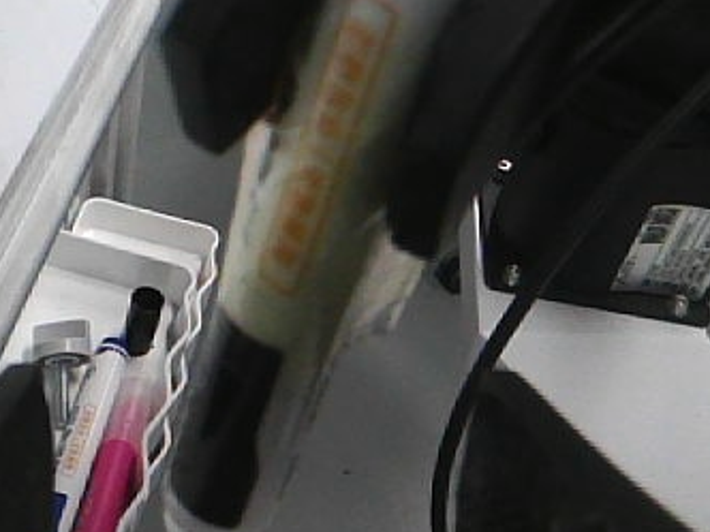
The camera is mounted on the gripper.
Figure out whether the spot at pixel 122,148 or the spot at pixel 338,163 is nearer the camera.

The spot at pixel 338,163 is closest.

Figure out whether the spot at pixel 334,304 or the spot at pixel 623,402 is nearer the camera.

The spot at pixel 334,304 is closest.

Figure out whether the spot at pixel 287,197 or the spot at pixel 595,404 is nearer the camera.

The spot at pixel 287,197 is closest.

What's the distance to the spot at pixel 546,39 from the camera position in mm?

About 96 millimetres.

